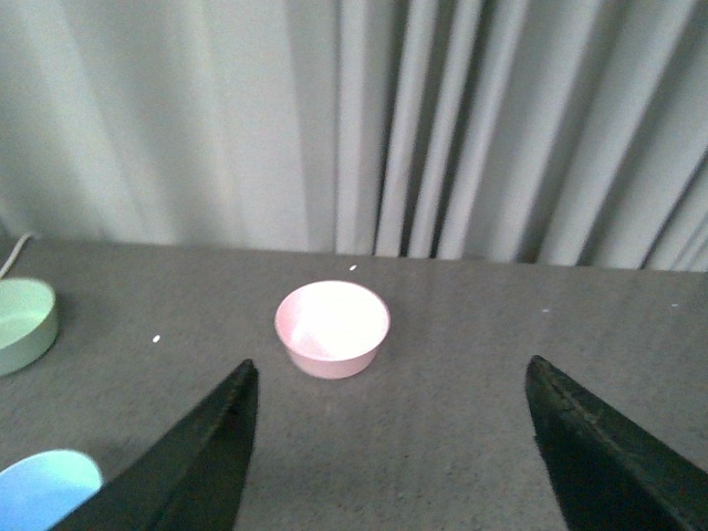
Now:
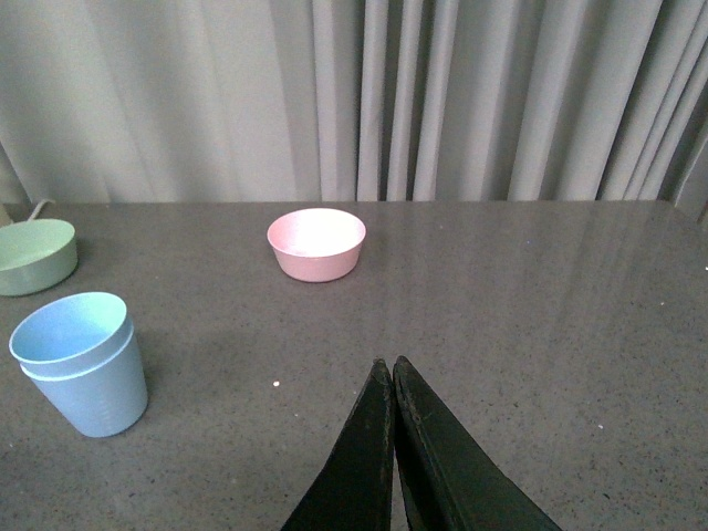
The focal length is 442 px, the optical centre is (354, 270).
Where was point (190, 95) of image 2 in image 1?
[194, 134]
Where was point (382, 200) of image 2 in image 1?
[403, 256]
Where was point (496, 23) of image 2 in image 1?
[553, 79]
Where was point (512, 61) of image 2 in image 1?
[566, 119]
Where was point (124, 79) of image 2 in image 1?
[118, 113]
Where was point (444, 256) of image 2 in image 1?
[473, 344]
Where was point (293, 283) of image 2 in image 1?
[303, 378]
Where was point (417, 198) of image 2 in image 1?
[442, 256]
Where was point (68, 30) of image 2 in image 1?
[53, 56]
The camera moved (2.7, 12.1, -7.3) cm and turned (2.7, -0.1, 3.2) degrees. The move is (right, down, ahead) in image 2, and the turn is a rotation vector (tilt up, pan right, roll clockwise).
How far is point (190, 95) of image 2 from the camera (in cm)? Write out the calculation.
In image 1: (194, 134)
Lens distortion: small
Without the rotation = (194, 134) rotated by (-2.7, 0.1, -3.2) degrees = (190, 166)
Shift in y = 166 - 95 = 71 px
Pixels from centre = 166 - 270 = -104 px
Depth = (focal length * move down - pixels from centre * move ahead) / shift = (442 * 12.1 - (-104) * (-7.3)) / 71 = (5348.2 - 759.2) / 71 = 4589 / 71 = 64.6 cm
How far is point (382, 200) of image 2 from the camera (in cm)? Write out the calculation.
In image 1: (403, 256)
Lens distortion: small
Without the rotation = (403, 256) rotated by (-2.7, 0.1, -3.2) degrees = (403, 274)
Shift in y = 274 - 200 = 74 px
Pixels from centre = 274 - 270 = 4 px
Depth = (focal length * move down - pixels from centre * move ahead) / shift = (442 * 12.1 - 4 * (-7.3)) / 74 = (5348.2 - (-29.2)) / 74 = 5377.4 / 74 = 72.7 cm
